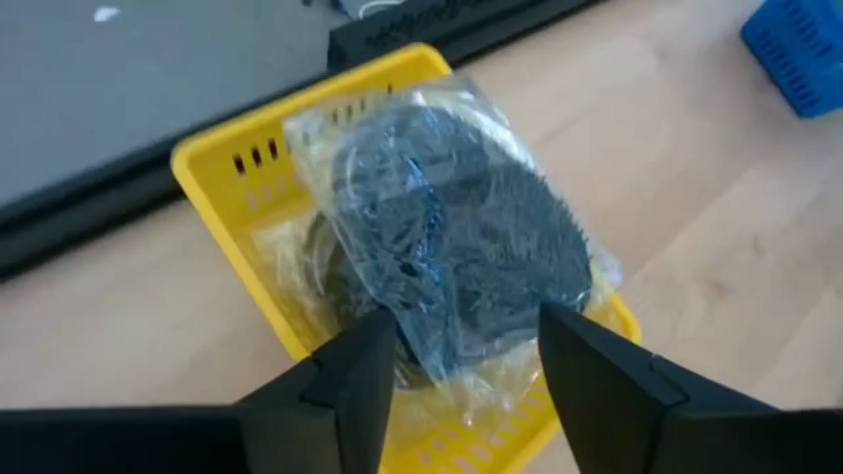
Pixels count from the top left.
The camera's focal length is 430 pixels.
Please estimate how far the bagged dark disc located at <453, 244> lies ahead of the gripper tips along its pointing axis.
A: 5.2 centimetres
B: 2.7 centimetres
A: 5.2 centimetres

